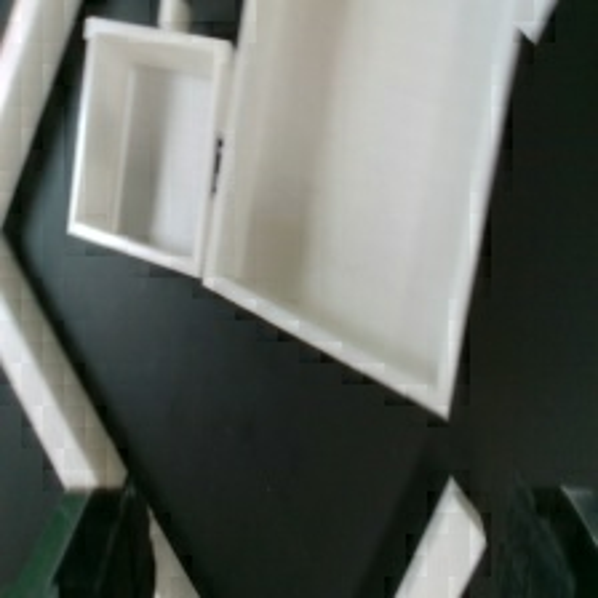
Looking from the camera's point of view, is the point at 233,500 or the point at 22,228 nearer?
the point at 233,500

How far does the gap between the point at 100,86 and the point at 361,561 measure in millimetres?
260

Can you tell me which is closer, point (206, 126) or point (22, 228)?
point (206, 126)

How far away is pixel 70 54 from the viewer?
349 mm

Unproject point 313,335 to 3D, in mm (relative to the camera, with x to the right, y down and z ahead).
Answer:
(4, 9, 161)

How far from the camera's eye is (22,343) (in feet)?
1.05

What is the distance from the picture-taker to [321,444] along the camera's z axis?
11.13 inches

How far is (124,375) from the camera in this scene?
329mm

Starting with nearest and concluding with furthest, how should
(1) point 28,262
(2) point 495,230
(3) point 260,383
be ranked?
1. (2) point 495,230
2. (3) point 260,383
3. (1) point 28,262

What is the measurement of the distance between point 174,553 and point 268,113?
211 millimetres

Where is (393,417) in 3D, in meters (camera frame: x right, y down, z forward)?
(0.058, 0.044, 0.270)

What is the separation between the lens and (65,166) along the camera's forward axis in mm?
348

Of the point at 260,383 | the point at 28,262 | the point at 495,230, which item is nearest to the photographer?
the point at 495,230

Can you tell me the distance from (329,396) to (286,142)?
0.12m

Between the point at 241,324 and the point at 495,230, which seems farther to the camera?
the point at 241,324

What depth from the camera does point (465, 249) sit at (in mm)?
146

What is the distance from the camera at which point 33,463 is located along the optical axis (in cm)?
35.5

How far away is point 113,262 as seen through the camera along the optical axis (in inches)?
13.11

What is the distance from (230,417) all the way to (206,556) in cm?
6.0

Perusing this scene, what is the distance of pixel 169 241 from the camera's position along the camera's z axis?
316mm

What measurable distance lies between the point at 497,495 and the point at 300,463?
0.403 ft

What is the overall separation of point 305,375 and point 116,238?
137 millimetres

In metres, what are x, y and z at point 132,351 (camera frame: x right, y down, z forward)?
(-0.132, 0.025, 0.327)
